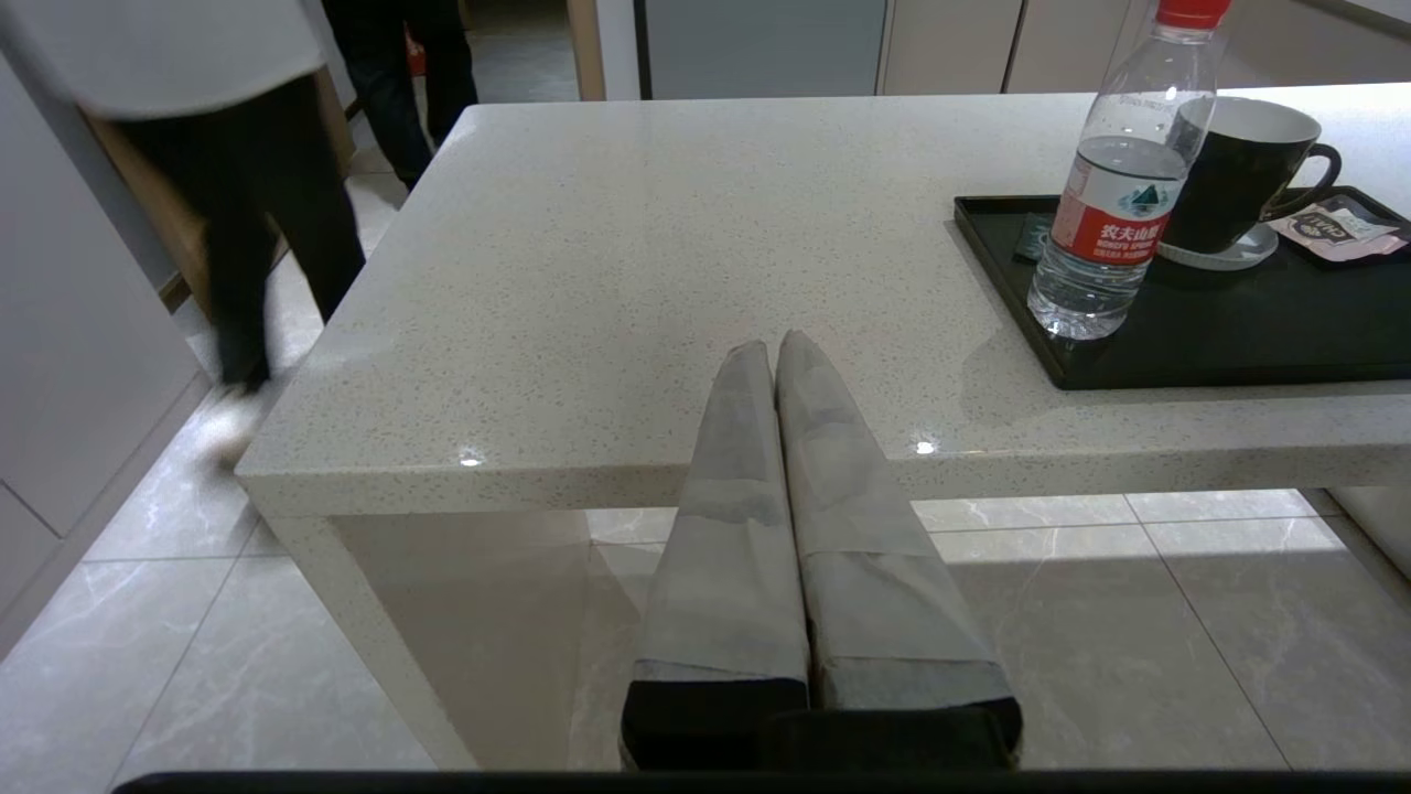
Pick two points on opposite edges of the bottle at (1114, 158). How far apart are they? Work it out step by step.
Physical span ~ 6.6 cm
Opposite edges: (1077, 143), (1184, 186)
Apparent span = sqrt((1184 - 1077)**2 + (186 - 143)**2) = 115 px
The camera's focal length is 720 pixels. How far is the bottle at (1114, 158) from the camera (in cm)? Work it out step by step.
Distance from the camera = focal length * physical span / apparent span = 720 * 6.6 / 115 = 41.3 cm
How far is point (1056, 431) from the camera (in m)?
0.443
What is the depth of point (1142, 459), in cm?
43.6
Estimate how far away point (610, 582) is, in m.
1.462
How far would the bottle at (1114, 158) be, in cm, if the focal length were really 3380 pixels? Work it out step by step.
Distance from the camera = focal length * physical span / apparent span = 3380 * 6.6 / 115 = 194.0 cm
